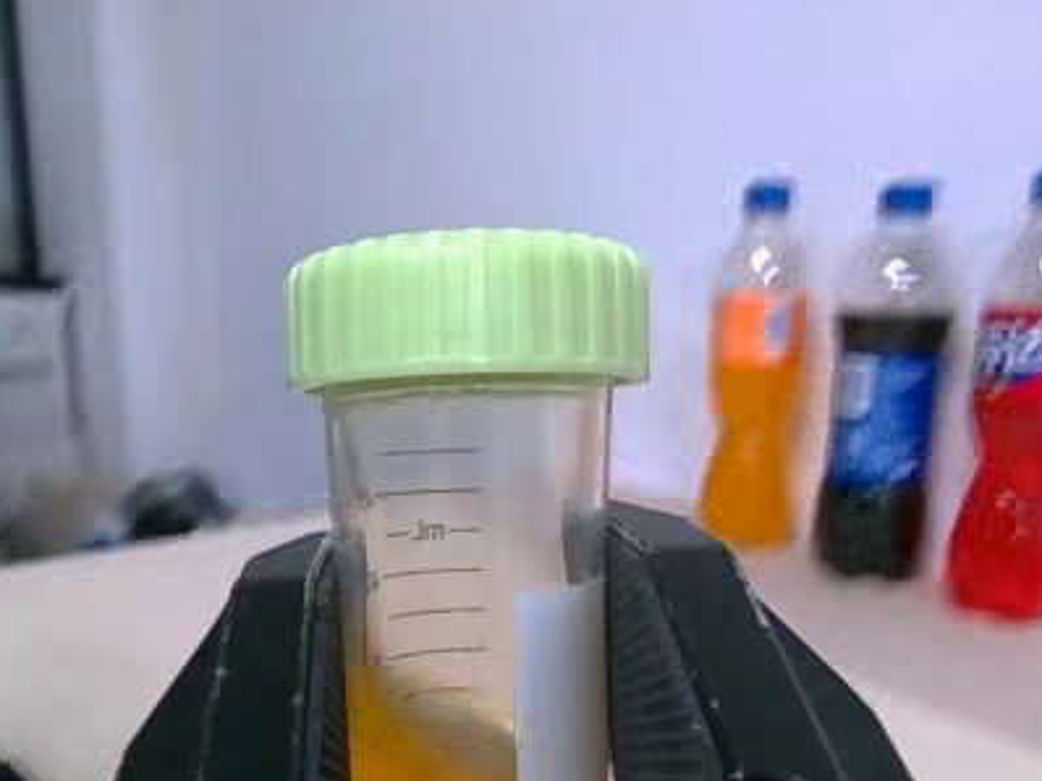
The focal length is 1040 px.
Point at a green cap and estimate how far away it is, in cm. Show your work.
Pixel: (443, 302)
Endpoints: (290, 312), (649, 303)
Apparent size = sqrt((649 - 290)^2 + (312 - 303)^2) = 359 px
Physical size ≈ 3.1 cm
Depth = focal length * physical size / apparent size = 1040 * 3.1 / 359 = 9.0 cm
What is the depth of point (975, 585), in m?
0.610
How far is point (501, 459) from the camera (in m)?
0.087
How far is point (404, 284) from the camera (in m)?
0.082
